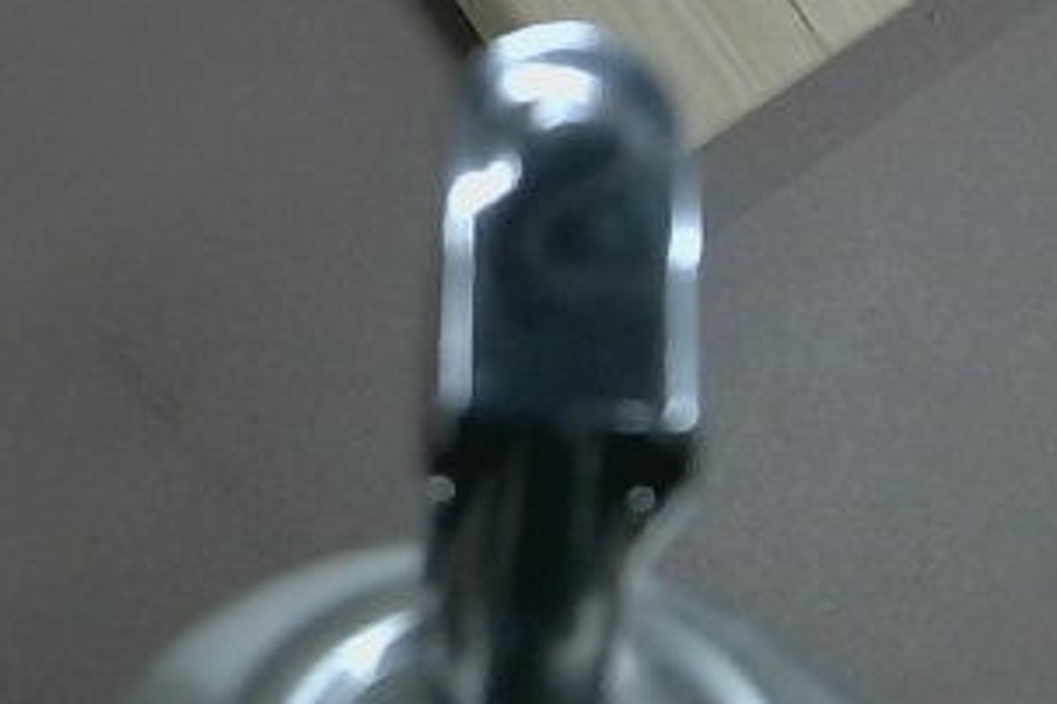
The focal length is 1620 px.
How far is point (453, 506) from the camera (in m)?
0.13
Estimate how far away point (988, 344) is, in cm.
37.9
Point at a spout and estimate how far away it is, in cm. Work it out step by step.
Pixel: (572, 197)
Endpoints: (432, 432), (690, 444)
Size in the image = √((690 − 432)² + (444 − 432)²) = 258 px
Real size ≈ 1.9 cm
Depth = focal length × real size / size in the image = 1620 × 1.9 / 258 = 11.9 cm
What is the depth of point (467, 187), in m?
0.13
